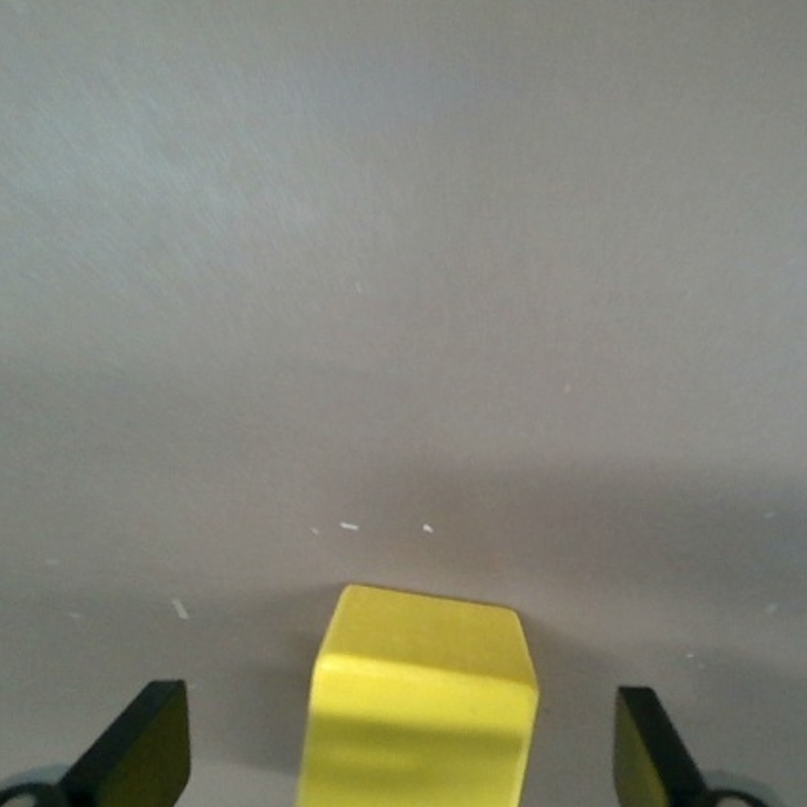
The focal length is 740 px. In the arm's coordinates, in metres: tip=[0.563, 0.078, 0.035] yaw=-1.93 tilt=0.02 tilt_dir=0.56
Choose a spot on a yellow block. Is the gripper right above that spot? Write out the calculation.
Yellow block: at (424, 680)
Spot straight below the gripper: (408, 705)
Error right in the image ≈ 0.004 m
Error up in the image ≈ 0.007 m
Image right, in the arm's axes = (cos(yaw), sin(yaw)) = (cos(-1.93), sin(-1.93)) = (-0.352, -0.936)
Image up, in the arm's axes = (-sin(yaw), cos(yaw)) = (0.936, -0.352)
Move = error right * image right + error up * image up = 0.004 * (-0.352, -0.936) + 0.007 * (0.936, -0.352) = (0.005, -0.006) m
Target = tip + move = (0.563, 0.078) + (0.005, -0.006) = (0.568, 0.072) m
Distance to move = sqrt(0.005^2 + (-0.006)^2) = 0.008 m
Lined up (within 0.02 m)? 0.008 < 0.02, so yes
